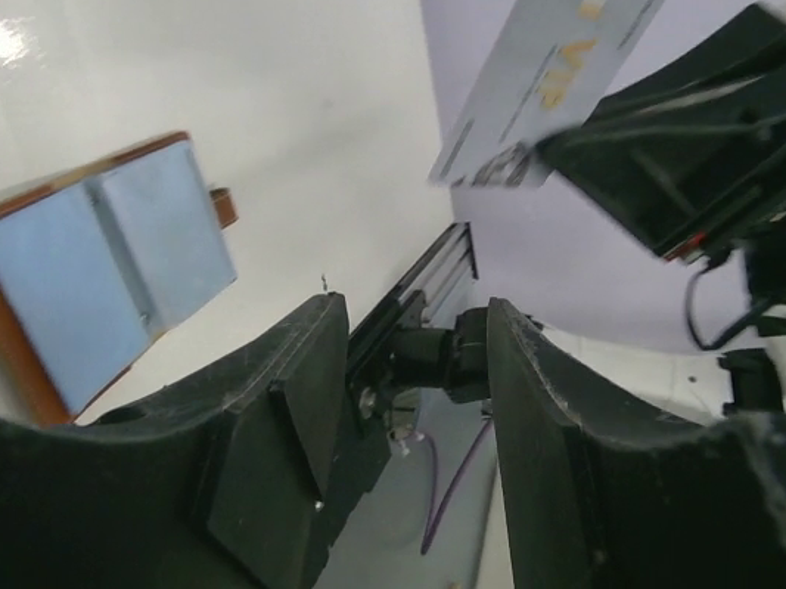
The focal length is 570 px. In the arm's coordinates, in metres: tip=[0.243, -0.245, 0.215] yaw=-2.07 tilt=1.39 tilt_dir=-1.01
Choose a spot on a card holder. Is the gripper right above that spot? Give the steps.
Card holder: at (15, 324)
Spot straight below the gripper: left of the picture
Offset right in the picture ≈ 0.026 m
Offset up in the picture ≈ -0.008 m
Picture right, in the arm's axes = (cos(yaw), sin(yaw)) = (cos(-2.07), sin(-2.07)) = (-0.479, -0.878)
Picture up, in the arm's axes = (-sin(yaw), cos(yaw)) = (0.878, -0.479)
Move = offset right × picture right + offset up × picture up = 0.026 × (-0.479, -0.878) + (-0.008) × (0.878, -0.479) = (-0.019, -0.019) m
Target = tip + move = (0.243, -0.245) + (-0.019, -0.019) = (0.224, -0.264) m
Length of the move = √((-0.019)² + (-0.019)²) = 0.027 m
Lined up (within 0.02 m)? 0.027 ≥ 0.02, so no
